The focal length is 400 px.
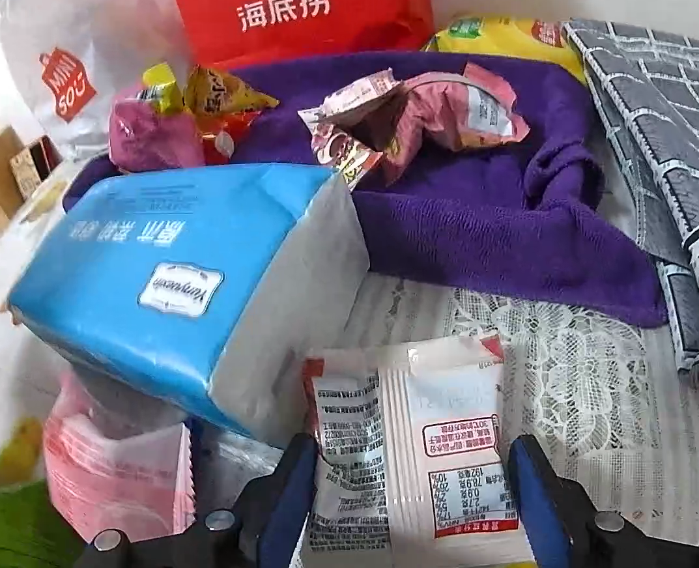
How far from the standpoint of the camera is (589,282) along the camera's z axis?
13.5cm

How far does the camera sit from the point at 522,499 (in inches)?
3.30

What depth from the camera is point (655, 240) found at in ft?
0.447

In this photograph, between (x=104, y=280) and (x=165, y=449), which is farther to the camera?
(x=104, y=280)

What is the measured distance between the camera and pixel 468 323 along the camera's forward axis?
0.146 m

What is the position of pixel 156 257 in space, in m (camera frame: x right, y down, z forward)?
(-0.061, -0.010, 0.116)

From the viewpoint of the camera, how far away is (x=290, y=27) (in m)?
0.307

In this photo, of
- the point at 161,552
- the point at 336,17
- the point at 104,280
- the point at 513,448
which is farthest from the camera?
the point at 336,17

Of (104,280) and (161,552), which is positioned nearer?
(161,552)

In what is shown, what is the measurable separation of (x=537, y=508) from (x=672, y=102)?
297 millimetres

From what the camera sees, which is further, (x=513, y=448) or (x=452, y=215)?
(x=452, y=215)

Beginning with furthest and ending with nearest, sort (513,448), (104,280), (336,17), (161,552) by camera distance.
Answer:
(336,17), (104,280), (513,448), (161,552)

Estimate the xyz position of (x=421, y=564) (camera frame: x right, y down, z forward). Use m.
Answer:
(0.017, 0.076, 0.088)

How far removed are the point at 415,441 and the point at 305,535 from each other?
4.1 centimetres

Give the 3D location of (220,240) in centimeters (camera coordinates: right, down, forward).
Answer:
(-3.8, -1.3, 11.3)

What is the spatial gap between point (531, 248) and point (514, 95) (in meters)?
0.117

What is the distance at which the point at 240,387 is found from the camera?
3.88 inches

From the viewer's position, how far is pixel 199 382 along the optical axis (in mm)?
89

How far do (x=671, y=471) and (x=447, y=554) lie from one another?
0.267 feet

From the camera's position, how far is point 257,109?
327 millimetres

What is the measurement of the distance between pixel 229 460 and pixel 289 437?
0.028 meters

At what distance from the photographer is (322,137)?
0.721 ft

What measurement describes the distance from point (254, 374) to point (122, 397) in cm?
10.0
